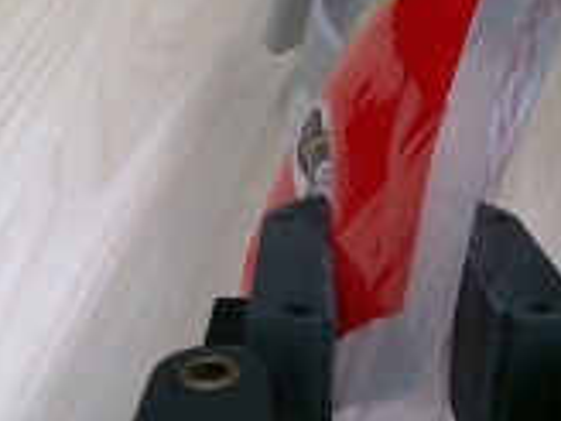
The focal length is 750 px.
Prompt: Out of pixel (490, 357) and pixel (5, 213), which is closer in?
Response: pixel (490, 357)

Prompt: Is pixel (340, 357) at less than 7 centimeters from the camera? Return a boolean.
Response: false

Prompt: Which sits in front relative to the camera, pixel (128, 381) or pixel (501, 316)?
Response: pixel (501, 316)

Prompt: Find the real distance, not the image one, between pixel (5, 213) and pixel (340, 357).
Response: 25.2 centimeters

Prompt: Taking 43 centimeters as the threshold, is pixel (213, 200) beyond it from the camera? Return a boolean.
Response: false

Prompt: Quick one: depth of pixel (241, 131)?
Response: 35.2 centimeters

